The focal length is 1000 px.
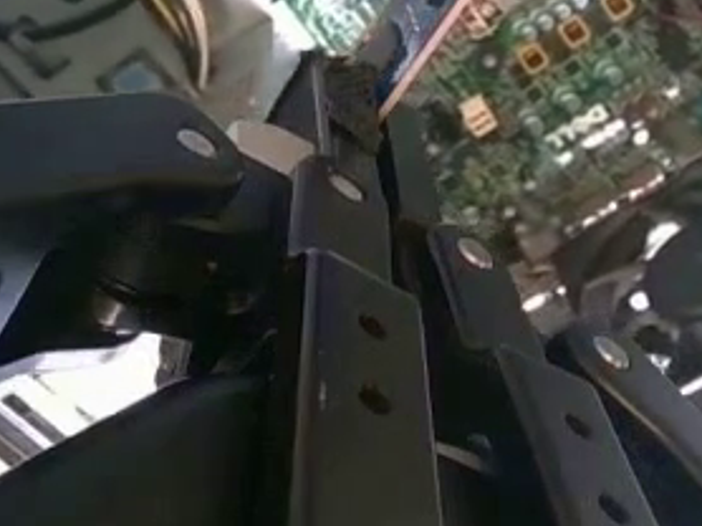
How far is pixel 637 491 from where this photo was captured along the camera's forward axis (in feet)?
0.290

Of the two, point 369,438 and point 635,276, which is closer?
point 369,438

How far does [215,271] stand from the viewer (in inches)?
4.32

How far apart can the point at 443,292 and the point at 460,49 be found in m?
0.283

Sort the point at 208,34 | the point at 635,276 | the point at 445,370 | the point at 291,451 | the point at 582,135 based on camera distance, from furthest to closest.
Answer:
the point at 582,135, the point at 208,34, the point at 635,276, the point at 445,370, the point at 291,451

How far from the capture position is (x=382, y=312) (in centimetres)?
9.6

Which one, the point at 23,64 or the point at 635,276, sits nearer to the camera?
the point at 635,276

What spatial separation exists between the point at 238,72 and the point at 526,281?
0.142m

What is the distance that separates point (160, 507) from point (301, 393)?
1.4 cm

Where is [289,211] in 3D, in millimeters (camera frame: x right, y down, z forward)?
(-7, -6, 115)

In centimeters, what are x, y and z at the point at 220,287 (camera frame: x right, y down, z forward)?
(-1.4, 0.3, 11.1)

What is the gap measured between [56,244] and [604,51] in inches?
12.87

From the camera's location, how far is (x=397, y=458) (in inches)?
3.14

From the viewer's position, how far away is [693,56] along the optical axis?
391 millimetres

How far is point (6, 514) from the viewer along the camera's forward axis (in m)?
0.066

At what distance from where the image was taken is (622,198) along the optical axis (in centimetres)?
42.6

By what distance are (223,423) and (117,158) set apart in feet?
0.102

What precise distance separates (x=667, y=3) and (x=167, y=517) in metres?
0.353

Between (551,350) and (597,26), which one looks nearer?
(551,350)

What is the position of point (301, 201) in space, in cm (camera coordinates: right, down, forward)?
(-0.6, -0.7, 11.5)

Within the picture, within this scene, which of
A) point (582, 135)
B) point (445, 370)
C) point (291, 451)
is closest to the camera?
point (291, 451)

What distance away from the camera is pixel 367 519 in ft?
0.237

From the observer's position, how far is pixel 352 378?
8.5cm
